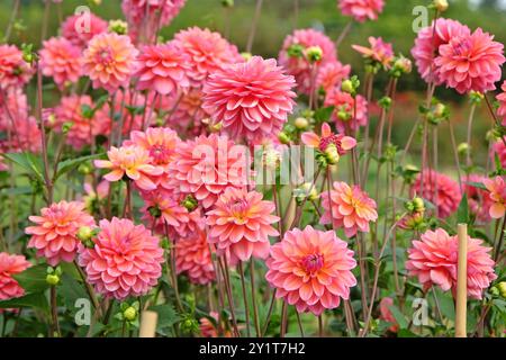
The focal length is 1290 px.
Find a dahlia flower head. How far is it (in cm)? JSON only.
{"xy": [250, 98], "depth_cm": 183.0}
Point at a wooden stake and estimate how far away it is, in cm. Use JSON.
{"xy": [461, 282], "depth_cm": 166.6}
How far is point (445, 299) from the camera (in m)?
2.24
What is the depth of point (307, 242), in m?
1.82
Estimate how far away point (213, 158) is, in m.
1.88
